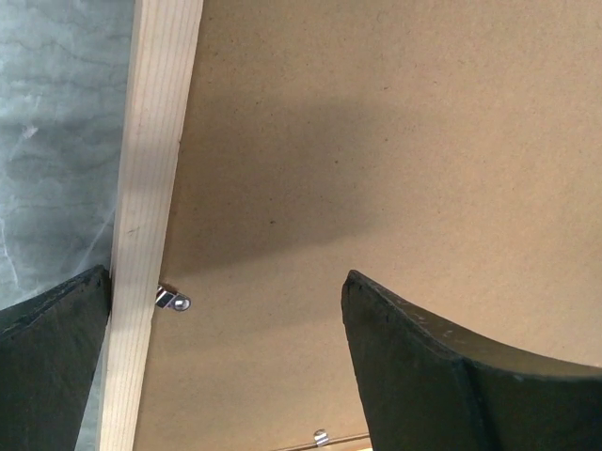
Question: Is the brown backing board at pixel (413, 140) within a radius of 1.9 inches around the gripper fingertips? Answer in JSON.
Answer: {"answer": false}

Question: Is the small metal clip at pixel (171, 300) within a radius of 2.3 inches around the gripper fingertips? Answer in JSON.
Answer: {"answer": true}

